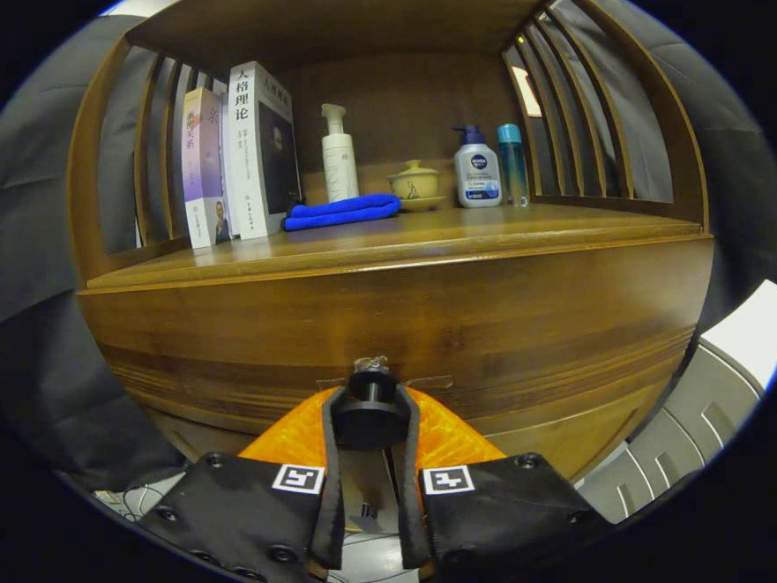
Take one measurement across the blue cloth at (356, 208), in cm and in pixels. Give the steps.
Physical size ≈ 13.8 cm
Edge pixels: (283, 220), (401, 202)
Size in the image = √((401 - 283)² + (220 - 202)²) = 119 px
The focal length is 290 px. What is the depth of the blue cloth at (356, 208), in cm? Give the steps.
Depth = focal length × physical size / size in the image = 290 × 13.8 / 119 = 33.6 cm
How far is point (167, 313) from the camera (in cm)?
15.5
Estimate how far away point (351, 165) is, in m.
0.363
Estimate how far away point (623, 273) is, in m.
0.125
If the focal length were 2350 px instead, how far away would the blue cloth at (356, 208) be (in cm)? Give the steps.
Depth = focal length × physical size / size in the image = 2350 × 13.8 / 119 = 272.5 cm
